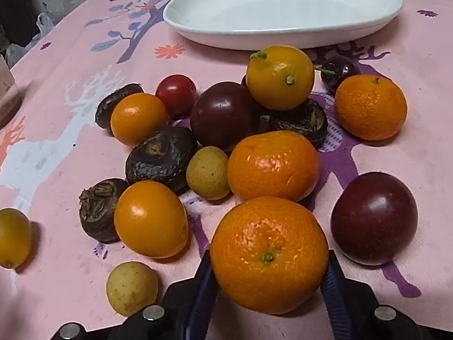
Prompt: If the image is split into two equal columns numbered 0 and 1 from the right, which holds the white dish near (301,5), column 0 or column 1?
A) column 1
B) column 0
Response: B

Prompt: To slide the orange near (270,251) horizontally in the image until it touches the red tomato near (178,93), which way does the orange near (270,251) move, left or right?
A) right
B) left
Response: B

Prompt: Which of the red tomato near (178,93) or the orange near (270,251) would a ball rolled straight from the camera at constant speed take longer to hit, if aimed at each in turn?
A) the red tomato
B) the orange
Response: A

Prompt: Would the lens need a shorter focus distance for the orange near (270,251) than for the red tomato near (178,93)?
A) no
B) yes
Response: B

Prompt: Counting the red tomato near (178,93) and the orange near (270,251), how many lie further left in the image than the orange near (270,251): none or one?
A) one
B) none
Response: A

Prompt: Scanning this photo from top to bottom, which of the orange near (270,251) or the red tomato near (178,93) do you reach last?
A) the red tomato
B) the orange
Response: B

